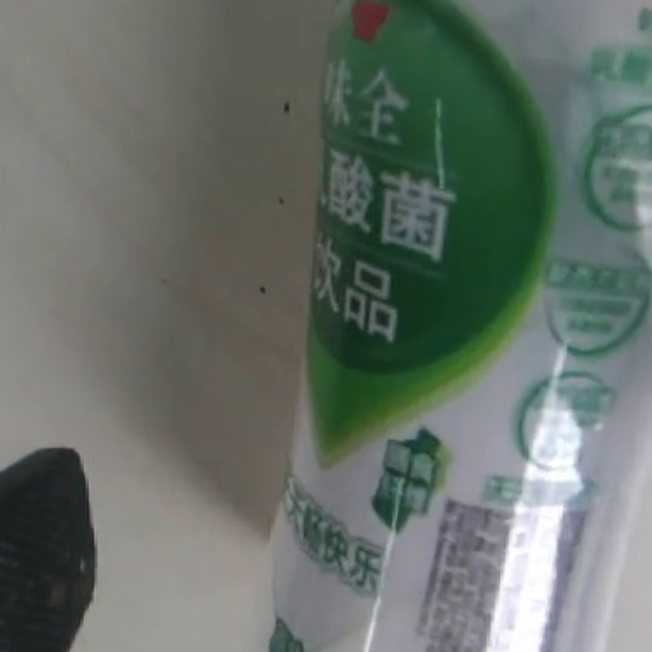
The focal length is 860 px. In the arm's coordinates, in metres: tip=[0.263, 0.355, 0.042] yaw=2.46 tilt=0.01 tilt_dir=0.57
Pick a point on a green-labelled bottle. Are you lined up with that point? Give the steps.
Green-labelled bottle: at (461, 318)
Going straight down, the gripper lands at: (433, 507)
Gap right in the image ≈ 0.003 m
Gap up in the image ≈ 0.030 m
Image right, in the arm's axes = (cos(yaw), sin(yaw)) = (cos(2.46), sin(2.46)) = (-0.777, 0.630)
Image up, in the arm's axes = (-sin(yaw), cos(yaw)) = (-0.630, -0.777)
Move = gap right × image right + gap up × image up = 0.003 × (-0.777, 0.630) + 0.030 × (-0.630, -0.777) = (-0.021, -0.021) m
Goal = tip + move = (0.263, 0.355) + (-0.021, -0.021) = (0.242, 0.334) m
Distance to move = √((-0.021)² + (-0.021)²) = 0.030 m
Lined up (within 0.02 m)? 0.030 ≥ 0.02, so no
